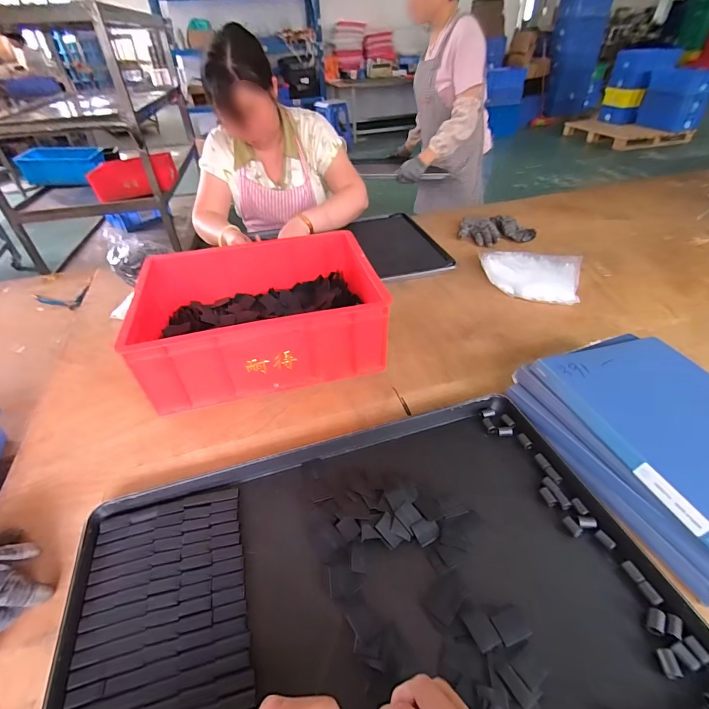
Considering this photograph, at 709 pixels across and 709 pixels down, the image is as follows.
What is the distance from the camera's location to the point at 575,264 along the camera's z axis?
88.8 centimetres

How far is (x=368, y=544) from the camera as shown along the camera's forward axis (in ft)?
1.449

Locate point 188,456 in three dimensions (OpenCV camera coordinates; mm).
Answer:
(-243, 149, 558)

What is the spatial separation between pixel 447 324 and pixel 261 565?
54.2cm

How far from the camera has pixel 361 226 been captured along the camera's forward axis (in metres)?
1.095

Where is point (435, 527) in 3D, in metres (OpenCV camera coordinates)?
(0.097, 0.207, 0.455)

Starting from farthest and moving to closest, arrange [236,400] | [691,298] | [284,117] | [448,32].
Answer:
[448,32], [284,117], [691,298], [236,400]

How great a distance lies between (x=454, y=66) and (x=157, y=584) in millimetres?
1633

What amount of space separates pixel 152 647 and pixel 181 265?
0.597 meters

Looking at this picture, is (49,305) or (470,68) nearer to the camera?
(49,305)

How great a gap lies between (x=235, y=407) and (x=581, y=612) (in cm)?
51.8

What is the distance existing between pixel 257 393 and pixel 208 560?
0.870 ft

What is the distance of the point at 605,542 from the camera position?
0.433 meters

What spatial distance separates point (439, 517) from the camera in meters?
0.465

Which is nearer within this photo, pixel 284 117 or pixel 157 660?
pixel 157 660

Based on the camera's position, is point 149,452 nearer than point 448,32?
Yes

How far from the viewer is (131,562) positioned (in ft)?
1.413

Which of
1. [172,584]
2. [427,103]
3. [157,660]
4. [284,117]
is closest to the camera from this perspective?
[157,660]

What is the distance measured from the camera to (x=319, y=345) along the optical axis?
0.607 metres

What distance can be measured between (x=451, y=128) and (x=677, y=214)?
761 mm

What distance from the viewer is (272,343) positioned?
585 millimetres

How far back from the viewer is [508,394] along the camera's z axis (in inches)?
22.98

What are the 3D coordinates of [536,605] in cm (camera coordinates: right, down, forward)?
(18.7, 25.7, 39.1)
